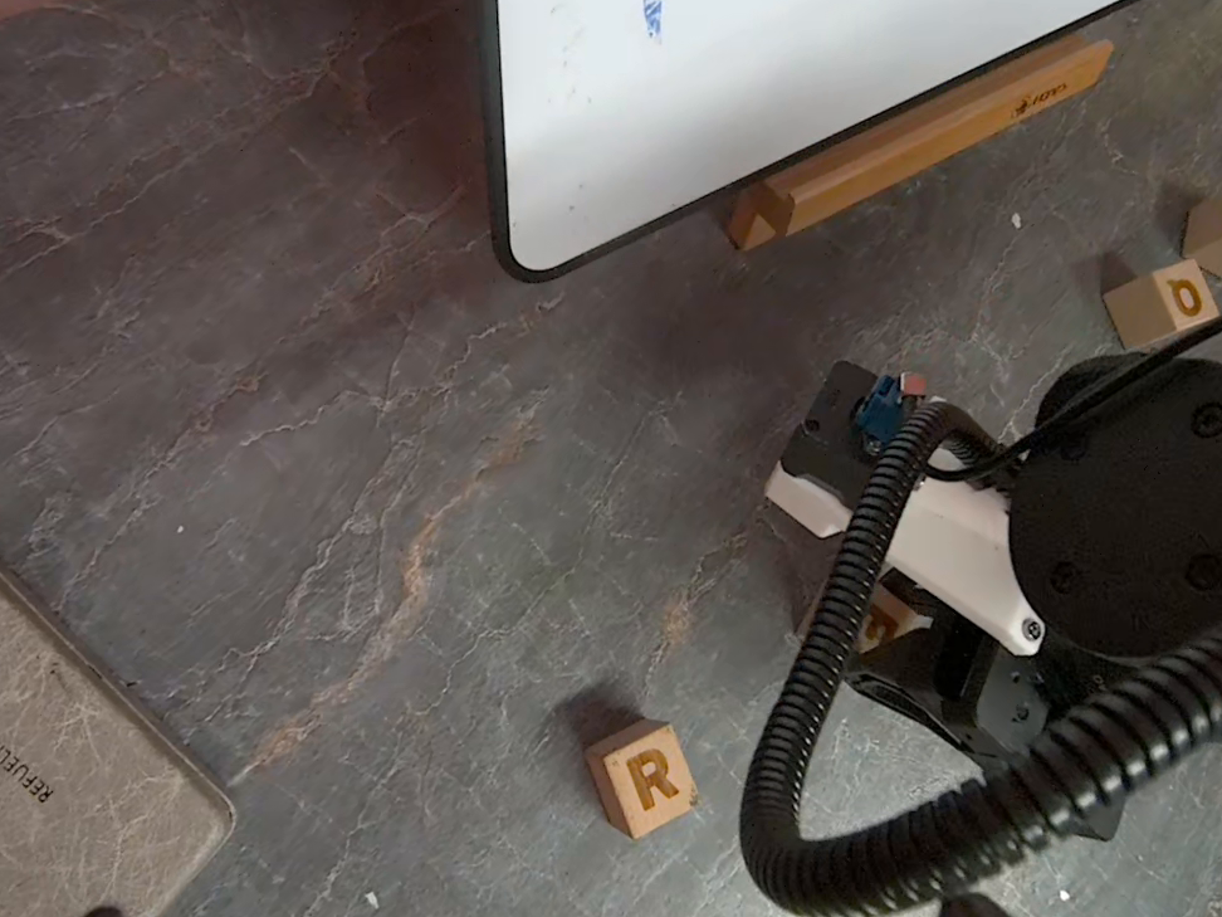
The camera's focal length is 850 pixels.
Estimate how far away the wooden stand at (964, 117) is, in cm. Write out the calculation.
Real size ≈ 19.5 cm
Edge pixels: (727, 229), (1113, 48)
Size in the image = √((1113 - 727)² + (229 - 48)²) = 426 px
Distance = focal length · real size / size in the image = 850 · 19.5 / 426 = 38.9 cm
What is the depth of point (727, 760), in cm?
35.3
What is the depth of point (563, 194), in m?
0.297
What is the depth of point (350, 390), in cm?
35.2
